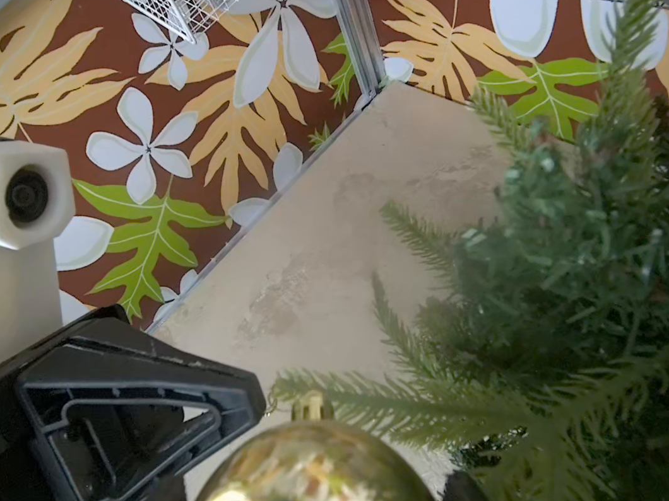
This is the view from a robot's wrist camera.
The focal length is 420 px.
Along the camera's viewing axis, the spot at pixel (79, 134) is 0.496 meters out.
Along the camera's viewing axis, the spot at pixel (96, 128) is 0.508 meters out.
Along the camera's viewing axis, the spot at pixel (134, 287) is 0.644 meters out.
Along the camera's viewing axis, the spot at pixel (108, 236) is 0.578 meters out.
Along the camera's viewing axis, the spot at pixel (108, 274) is 0.604 meters out.
Along the camera's viewing axis, the spot at pixel (201, 268) is 0.721 meters out.
The z-distance from the camera to the spot at pixel (321, 101) is 0.735 meters.
